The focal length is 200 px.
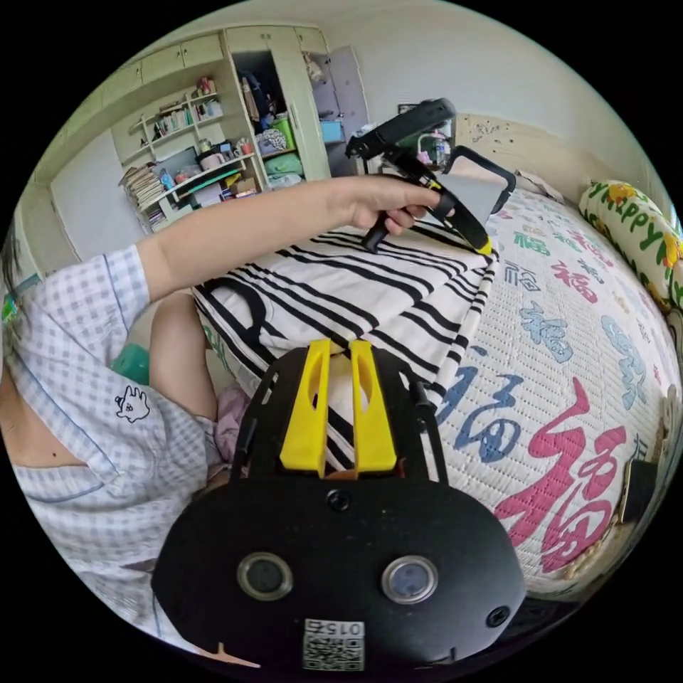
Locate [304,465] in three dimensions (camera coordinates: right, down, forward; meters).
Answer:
(-0.013, 0.039, 0.058)

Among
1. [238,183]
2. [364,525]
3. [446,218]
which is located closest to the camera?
[364,525]

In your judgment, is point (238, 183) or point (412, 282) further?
point (238, 183)

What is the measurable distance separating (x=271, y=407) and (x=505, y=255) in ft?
1.389

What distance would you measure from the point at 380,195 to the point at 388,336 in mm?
164

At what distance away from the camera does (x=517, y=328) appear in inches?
7.17

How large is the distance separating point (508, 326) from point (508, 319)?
0.014m

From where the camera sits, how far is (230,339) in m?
0.225

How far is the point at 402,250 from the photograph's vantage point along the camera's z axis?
27.8cm

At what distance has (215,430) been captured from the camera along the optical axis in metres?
0.459

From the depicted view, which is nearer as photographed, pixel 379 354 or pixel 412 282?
pixel 379 354

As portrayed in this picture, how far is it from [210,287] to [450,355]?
383 mm

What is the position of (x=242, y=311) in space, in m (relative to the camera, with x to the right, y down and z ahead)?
(-0.135, -0.045, 0.246)

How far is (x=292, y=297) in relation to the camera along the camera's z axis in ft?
0.799

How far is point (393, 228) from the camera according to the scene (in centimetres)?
23.6

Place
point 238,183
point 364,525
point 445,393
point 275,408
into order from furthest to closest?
point 238,183, point 445,393, point 275,408, point 364,525

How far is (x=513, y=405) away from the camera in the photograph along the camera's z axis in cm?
13.8

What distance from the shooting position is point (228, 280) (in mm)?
300

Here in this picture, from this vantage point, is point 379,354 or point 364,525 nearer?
point 364,525

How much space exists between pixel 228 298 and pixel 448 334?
30.1 cm

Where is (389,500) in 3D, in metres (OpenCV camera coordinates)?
(0.013, 0.042, 0.044)

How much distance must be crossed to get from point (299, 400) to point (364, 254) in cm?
26.1

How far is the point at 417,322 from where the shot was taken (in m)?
0.197
